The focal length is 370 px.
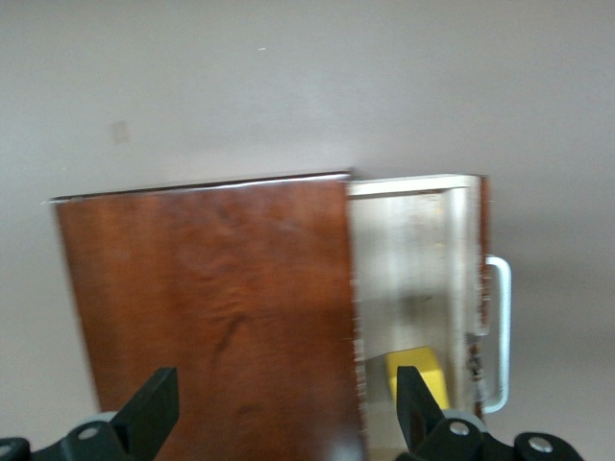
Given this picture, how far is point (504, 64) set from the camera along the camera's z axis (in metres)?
0.443

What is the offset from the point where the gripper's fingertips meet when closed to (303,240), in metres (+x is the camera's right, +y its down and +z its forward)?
(0.004, -0.057, 0.139)

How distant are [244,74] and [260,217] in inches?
10.53

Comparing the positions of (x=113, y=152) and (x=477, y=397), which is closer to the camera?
(x=477, y=397)

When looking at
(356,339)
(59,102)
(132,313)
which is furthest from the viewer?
(59,102)

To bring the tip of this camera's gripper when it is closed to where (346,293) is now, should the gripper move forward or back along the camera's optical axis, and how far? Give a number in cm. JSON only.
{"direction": "forward", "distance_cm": 14.2}

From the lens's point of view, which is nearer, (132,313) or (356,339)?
(356,339)

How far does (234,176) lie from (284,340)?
269 millimetres

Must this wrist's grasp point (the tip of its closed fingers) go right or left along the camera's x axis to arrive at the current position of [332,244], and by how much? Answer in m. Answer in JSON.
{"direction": "right", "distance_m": 0.028}

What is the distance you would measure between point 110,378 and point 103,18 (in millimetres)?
453

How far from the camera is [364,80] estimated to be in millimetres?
466

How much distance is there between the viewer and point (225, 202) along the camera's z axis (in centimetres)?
30.5

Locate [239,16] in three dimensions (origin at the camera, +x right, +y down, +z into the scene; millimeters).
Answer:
(-90, -276, 469)

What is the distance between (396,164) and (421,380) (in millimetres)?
382

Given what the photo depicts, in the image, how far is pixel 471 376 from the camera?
13.62 inches

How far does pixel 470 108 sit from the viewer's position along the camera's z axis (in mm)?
457

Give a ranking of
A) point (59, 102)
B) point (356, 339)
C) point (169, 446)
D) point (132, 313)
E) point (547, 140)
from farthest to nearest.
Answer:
1. point (59, 102)
2. point (547, 140)
3. point (169, 446)
4. point (132, 313)
5. point (356, 339)

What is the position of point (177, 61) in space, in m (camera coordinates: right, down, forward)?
(-0.176, -0.229, 0.489)

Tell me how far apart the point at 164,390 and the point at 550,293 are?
514 mm

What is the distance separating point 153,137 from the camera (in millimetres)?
514

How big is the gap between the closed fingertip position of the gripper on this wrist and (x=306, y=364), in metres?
0.168

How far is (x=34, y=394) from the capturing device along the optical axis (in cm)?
63.2

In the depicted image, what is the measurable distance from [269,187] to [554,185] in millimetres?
377

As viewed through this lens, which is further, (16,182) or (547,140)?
(16,182)

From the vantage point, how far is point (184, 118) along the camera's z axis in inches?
19.82

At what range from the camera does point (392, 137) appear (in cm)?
47.5

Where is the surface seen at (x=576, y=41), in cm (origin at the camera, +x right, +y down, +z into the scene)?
(30.8, -22.4, 42.9)
